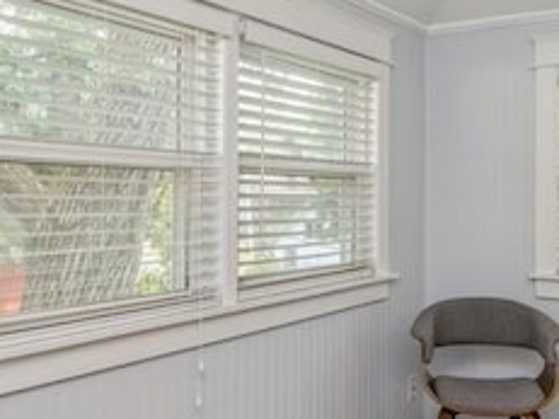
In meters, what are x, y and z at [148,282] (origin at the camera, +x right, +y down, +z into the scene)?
(-0.38, 0.22, 2.23)

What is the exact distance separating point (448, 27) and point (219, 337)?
6.45 feet

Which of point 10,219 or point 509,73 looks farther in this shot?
point 509,73

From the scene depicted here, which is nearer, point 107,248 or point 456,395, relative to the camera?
point 107,248

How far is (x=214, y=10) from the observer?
89.6 inches

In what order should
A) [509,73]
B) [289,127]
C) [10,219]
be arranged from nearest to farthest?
[10,219], [289,127], [509,73]

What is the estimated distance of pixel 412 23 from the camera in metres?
3.33

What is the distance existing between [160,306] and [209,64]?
0.77 meters

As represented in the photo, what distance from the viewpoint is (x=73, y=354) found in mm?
1910

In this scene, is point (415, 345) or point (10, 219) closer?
point (10, 219)

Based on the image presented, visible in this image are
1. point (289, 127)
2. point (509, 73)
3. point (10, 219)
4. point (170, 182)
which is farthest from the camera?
point (509, 73)

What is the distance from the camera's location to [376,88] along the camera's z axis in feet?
10.3

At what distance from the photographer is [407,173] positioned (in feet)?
11.1

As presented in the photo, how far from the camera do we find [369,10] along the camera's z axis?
305cm

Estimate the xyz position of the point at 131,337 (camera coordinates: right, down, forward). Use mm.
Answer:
(-399, 357, 2051)

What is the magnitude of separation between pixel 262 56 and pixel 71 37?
79cm

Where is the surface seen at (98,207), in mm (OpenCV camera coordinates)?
(-492, -6, 2064)

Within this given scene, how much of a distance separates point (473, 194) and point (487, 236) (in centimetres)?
21

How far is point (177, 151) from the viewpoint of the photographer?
2249 mm

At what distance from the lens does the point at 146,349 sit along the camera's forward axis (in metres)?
2.08

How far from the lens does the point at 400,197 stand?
3.32 meters

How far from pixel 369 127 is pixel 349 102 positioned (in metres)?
0.16

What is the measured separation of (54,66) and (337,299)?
1428mm
